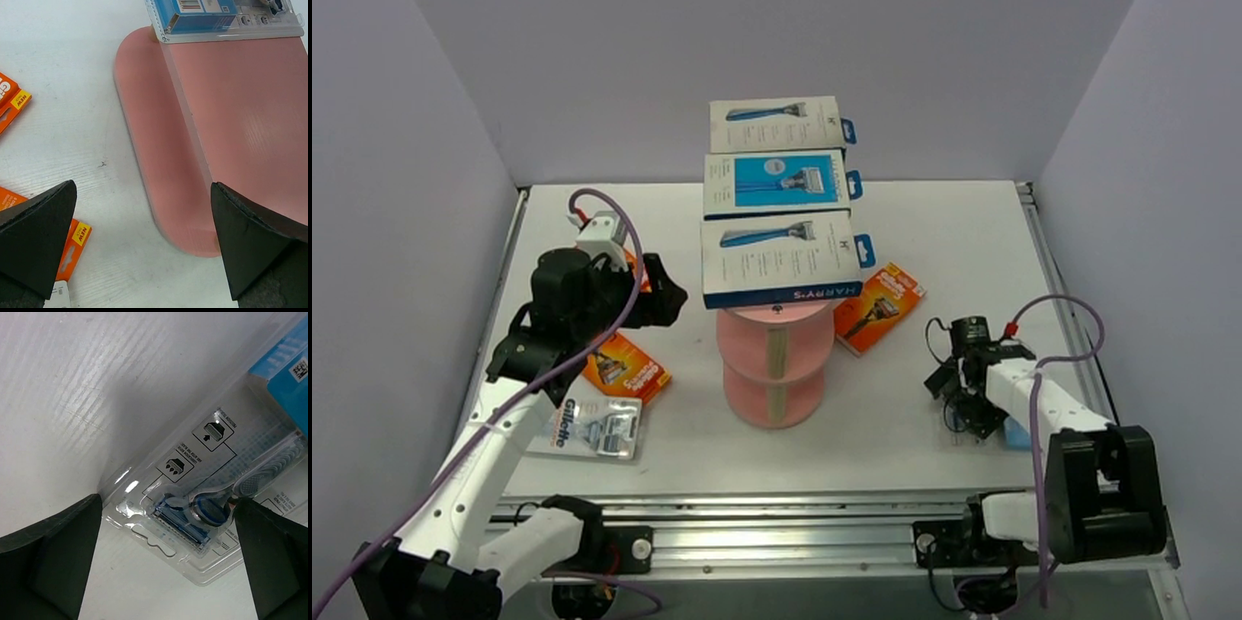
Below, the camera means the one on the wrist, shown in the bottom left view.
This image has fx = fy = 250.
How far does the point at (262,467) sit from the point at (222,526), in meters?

0.043 meters

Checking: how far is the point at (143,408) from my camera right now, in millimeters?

128 millimeters

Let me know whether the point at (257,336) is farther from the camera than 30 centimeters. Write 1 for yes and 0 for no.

0

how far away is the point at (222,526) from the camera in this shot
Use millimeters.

143 millimeters

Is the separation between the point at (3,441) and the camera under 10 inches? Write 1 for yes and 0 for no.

1

